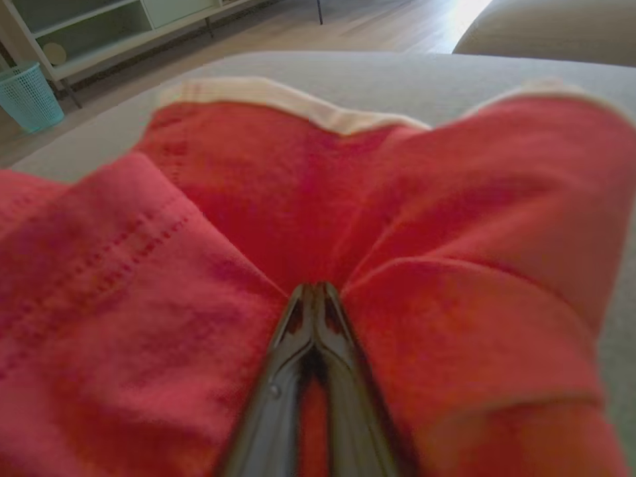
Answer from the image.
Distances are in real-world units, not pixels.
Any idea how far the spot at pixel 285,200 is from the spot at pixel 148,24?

2.055 m

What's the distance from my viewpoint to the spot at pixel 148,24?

1.621 m

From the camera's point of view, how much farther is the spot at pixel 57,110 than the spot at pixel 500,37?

0.990 m

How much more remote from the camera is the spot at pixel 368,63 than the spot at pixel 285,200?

0.188 m

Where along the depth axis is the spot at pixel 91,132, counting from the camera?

0.310 m

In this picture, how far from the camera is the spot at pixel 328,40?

1.470 m

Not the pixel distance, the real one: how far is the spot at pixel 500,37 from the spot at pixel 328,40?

1.259 m

